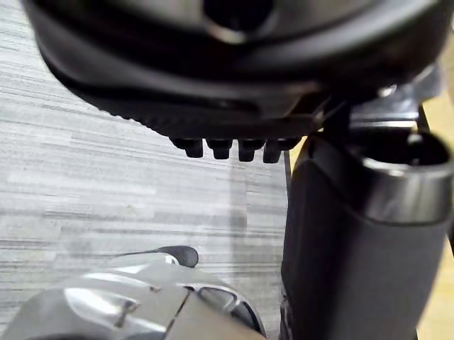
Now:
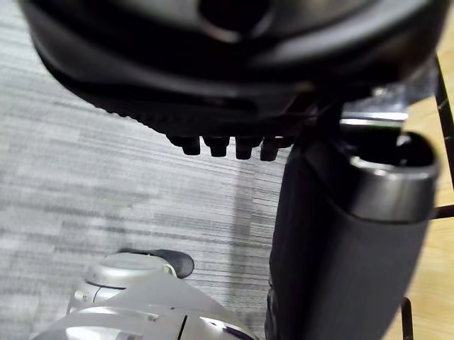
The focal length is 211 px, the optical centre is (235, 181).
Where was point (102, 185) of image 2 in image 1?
[99, 188]
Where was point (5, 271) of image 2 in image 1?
[5, 283]
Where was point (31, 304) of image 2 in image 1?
hidden
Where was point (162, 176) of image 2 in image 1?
[160, 175]
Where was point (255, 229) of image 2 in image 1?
[253, 220]
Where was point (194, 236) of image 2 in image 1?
[196, 231]
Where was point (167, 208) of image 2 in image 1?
[167, 206]
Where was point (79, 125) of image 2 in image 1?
[70, 128]
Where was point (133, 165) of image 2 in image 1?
[130, 165]
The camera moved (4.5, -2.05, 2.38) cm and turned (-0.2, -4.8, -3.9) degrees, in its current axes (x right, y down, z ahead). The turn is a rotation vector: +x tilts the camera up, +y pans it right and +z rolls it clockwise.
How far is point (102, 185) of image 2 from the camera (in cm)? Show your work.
Match in image 1: (99, 188)
Lens distortion: small
With the camera's turn undone = (99, 188) rotated by (0.2, 4.8, 3.9) degrees = (123, 179)
Disparity in x = 123 − 102 = 21 px
Pixels from centre = 123 − 235 = -112 px
Depth = (focal length × move right − pixels from centre × move ahead) ÷ disparity = (211 × 4.5 − (-112) × 2.38) ÷ 21 = (949.5 − (-266.56)) ÷ 21 = 1216.06 ÷ 21 = 57.9 cm
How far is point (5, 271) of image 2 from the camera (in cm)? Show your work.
Match in image 1: (5, 283)
Lens distortion: too large to triangulate
Depth by eye ≈ 49.0 cm
